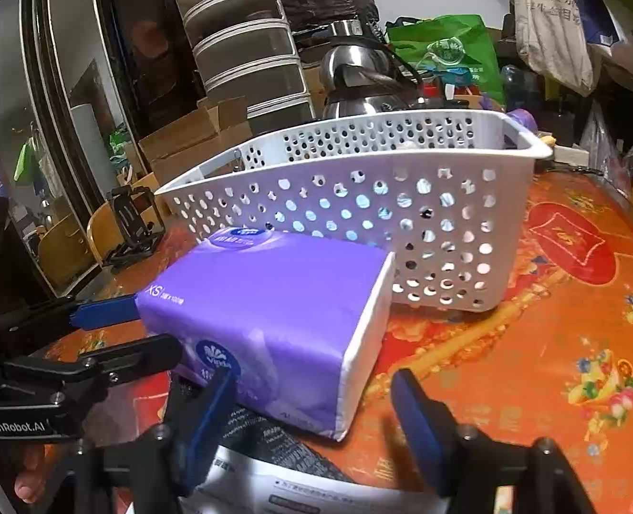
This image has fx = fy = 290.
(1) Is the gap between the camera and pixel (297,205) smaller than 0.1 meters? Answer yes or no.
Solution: No.
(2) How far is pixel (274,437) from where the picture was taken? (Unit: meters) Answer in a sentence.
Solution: The estimated depth of pixel (274,437) from the camera is 0.128 meters.
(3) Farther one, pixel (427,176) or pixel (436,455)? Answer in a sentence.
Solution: Of pixel (427,176) and pixel (436,455), the one farther from the camera is pixel (427,176).
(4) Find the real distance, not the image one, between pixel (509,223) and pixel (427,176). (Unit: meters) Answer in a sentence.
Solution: Between pixel (509,223) and pixel (427,176), the distance is 0.053 meters.
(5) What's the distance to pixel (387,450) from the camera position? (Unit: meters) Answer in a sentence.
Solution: Pixel (387,450) appears at a camera distance of 0.129 meters.
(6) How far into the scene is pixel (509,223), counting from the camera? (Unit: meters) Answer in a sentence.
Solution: By my estimate, pixel (509,223) is 0.133 meters from the camera.
